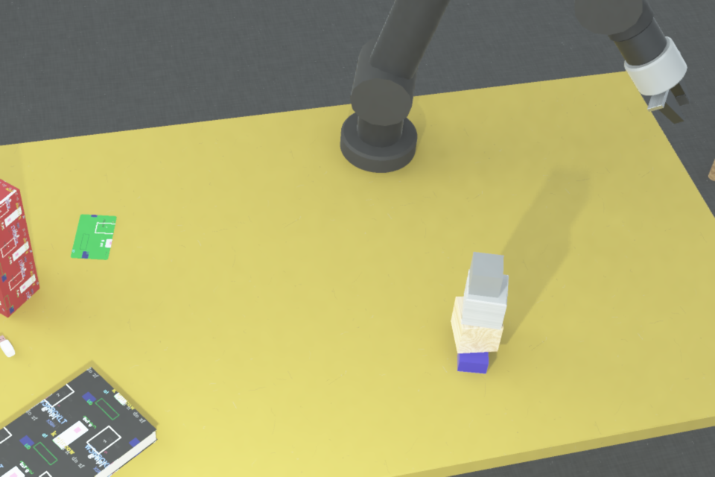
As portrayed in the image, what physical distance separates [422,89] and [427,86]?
21mm

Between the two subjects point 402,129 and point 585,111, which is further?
point 585,111

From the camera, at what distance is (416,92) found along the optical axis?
3.27m

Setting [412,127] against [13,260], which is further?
[412,127]

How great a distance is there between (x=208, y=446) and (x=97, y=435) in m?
0.14

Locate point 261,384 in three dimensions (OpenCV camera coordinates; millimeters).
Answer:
(-127, 195, 1601)

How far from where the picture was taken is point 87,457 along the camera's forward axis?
1.48m

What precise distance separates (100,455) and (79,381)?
4.55 inches

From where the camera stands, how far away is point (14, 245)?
158.3 cm

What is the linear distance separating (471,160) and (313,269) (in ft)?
1.13

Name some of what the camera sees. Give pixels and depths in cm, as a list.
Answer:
- cube [485, 308]: 156.1 cm
- block [485, 274]: 153.2 cm

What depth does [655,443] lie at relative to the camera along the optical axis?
2561 mm

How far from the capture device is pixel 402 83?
5.773 feet

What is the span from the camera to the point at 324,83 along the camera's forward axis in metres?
3.27

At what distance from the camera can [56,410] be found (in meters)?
1.53

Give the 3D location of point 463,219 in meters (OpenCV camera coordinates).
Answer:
(0.161, -0.029, 1.828)

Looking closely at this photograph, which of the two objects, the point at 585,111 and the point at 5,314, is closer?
the point at 5,314

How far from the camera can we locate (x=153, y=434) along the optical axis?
1.52m
